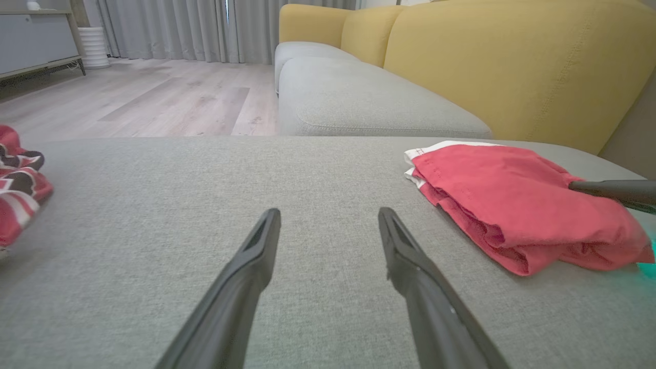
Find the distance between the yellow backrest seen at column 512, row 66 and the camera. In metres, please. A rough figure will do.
0.65 m.
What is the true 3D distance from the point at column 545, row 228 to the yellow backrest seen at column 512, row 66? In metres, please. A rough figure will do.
0.69 m.
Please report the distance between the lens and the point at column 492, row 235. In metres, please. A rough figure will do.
0.19 m.
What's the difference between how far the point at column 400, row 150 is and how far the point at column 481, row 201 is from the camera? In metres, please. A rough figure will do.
0.15 m.
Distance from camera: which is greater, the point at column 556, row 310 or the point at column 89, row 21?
The point at column 89, row 21.
